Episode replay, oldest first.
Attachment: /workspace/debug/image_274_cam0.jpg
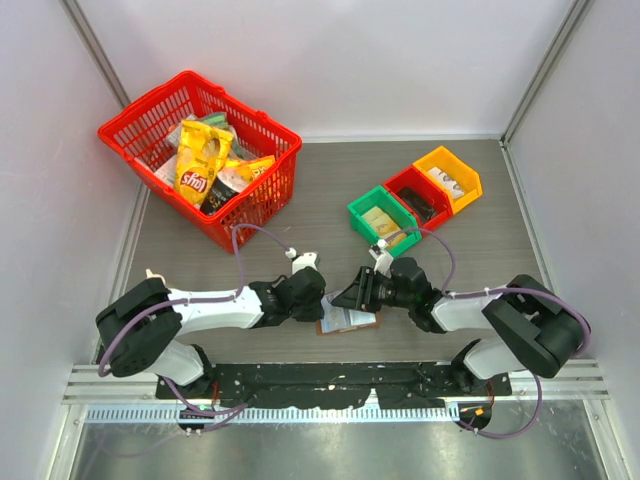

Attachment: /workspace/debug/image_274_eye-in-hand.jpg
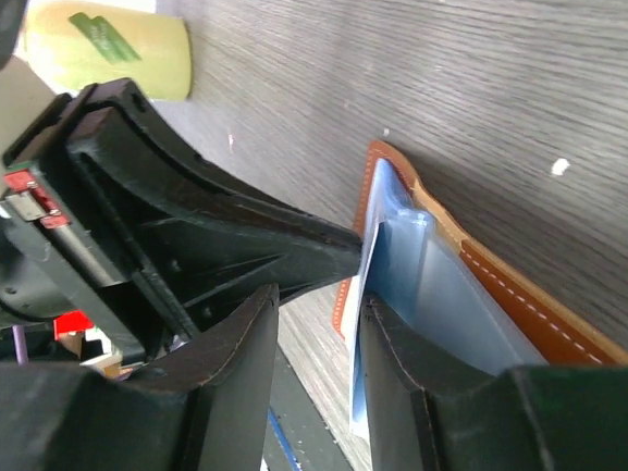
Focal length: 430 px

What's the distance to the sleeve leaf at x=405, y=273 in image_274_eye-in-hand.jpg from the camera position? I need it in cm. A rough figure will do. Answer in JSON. {"answer_cm": 14}
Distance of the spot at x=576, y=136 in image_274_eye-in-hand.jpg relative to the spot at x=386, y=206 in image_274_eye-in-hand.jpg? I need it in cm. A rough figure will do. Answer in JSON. {"answer_cm": 6}
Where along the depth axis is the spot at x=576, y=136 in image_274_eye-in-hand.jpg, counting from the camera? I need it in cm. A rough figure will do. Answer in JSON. {"answer_cm": 12}
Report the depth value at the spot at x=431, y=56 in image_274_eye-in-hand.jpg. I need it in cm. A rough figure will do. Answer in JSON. {"answer_cm": 16}
